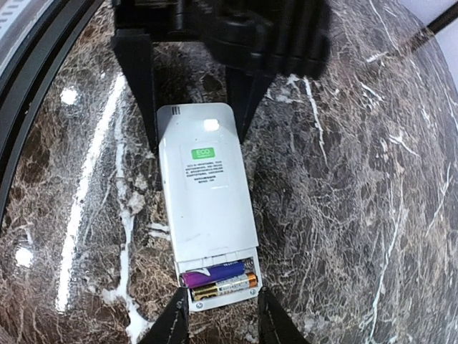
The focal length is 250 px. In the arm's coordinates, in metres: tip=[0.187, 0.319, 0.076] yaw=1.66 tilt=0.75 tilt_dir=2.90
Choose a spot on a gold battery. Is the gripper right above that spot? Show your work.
Gold battery: at (247, 281)
Spot straight below the gripper: (201, 278)
Gap right in the image ~ 0.032 m
Gap up in the image ~ -0.004 m
Image right, in the arm's axes = (cos(yaw), sin(yaw)) = (cos(1.66), sin(1.66)) = (-0.089, 0.996)
Image up, in the arm's axes = (-sin(yaw), cos(yaw)) = (-0.996, -0.089)
Move = gap right * image right + gap up * image up = 0.032 * (-0.089, 0.996) + (-0.004) * (-0.996, -0.089) = (0.001, 0.032) m
New position = tip + move = (0.187, 0.319) + (0.001, 0.032) = (0.188, 0.351) m
Distance to move = sqrt(0.001**2 + 0.032**2) = 0.032 m
Lined up (within 0.02 m)? 0.032 >= 0.02, so no
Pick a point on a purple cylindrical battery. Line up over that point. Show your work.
Purple cylindrical battery: at (195, 279)
Spot straight below the gripper: (201, 278)
Gap right in the image ~ -0.004 m
Gap up in the image ~ 0.000 m
Image right, in the arm's axes = (cos(yaw), sin(yaw)) = (cos(1.66), sin(1.66)) = (-0.089, 0.996)
Image up, in the arm's axes = (-sin(yaw), cos(yaw)) = (-0.996, -0.089)
Move = gap right * image right + gap up * image up = -0.004 * (-0.089, 0.996) + 0.000 * (-0.996, -0.089) = (0.000, -0.004) m
New position = tip + move = (0.187, 0.319) + (0.000, -0.004) = (0.187, 0.315) m
Distance to move = sqrt(0.000**2 + (-0.004)**2) = 0.004 m
Lined up before the move (within 0.02 m)? 0.004 < 0.02, so yes
